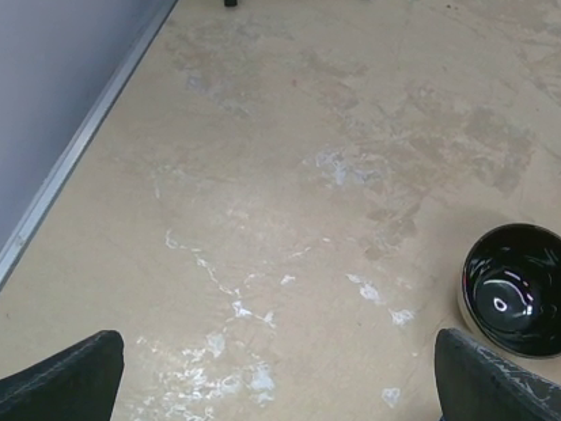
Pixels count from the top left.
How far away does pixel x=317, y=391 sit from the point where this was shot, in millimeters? Approx. 428 mm.
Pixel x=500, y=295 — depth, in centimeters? Approx. 45.3 cm.
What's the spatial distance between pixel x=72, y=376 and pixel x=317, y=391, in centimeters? Approx. 34.1 cm.
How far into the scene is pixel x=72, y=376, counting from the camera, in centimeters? Approx. 11.7 cm.
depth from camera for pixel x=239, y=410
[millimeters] Approx. 420 mm.
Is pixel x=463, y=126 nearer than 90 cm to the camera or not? Yes.
